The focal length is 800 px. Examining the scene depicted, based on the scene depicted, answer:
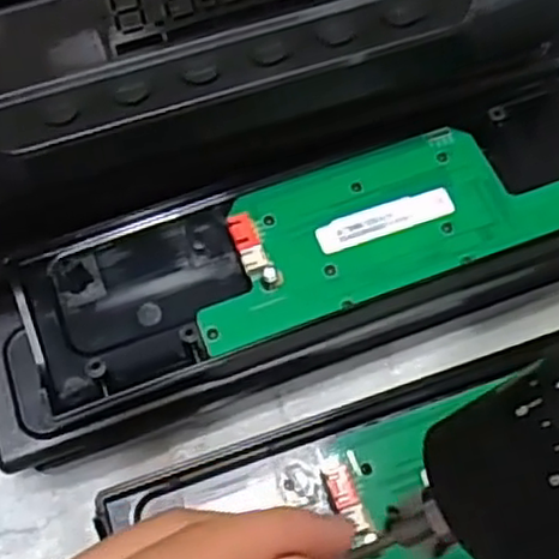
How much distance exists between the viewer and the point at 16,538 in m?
0.275

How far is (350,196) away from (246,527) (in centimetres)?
13.1

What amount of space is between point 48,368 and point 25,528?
5.9 cm

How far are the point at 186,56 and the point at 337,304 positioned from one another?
9.4 cm

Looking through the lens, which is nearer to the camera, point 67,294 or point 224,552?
point 224,552

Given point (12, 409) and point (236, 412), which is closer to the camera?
point (12, 409)

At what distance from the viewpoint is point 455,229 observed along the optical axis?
0.281m

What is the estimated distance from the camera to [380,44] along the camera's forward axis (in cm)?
24.4

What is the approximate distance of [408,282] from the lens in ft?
0.902

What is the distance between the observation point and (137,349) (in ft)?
0.884

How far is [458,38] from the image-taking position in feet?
0.846

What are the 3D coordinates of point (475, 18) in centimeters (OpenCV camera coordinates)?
(6.3, -8.4, 25.6)

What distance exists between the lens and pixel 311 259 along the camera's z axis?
276mm

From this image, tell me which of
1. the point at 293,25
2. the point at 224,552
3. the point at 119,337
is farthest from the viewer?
the point at 119,337

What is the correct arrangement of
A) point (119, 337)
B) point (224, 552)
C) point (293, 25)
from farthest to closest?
point (119, 337) → point (293, 25) → point (224, 552)

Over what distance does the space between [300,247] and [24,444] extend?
11.2 centimetres

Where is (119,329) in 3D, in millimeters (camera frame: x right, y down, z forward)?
(-55, 17, 272)

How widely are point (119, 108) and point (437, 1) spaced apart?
0.344ft

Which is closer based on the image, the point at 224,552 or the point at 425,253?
the point at 224,552

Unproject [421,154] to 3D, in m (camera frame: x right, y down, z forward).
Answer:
(0.052, -0.046, 0.293)

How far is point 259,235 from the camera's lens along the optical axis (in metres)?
0.276

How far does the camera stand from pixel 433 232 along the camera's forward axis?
281 millimetres
